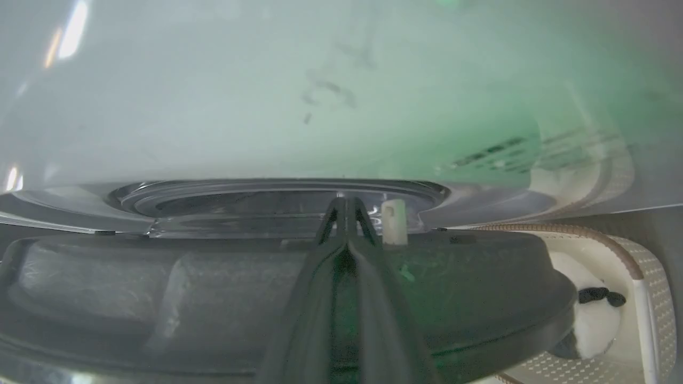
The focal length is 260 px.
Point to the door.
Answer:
[159,298]

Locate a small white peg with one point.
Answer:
(395, 222)

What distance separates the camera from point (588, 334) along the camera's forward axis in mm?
333

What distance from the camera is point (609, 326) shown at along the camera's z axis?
33.7cm
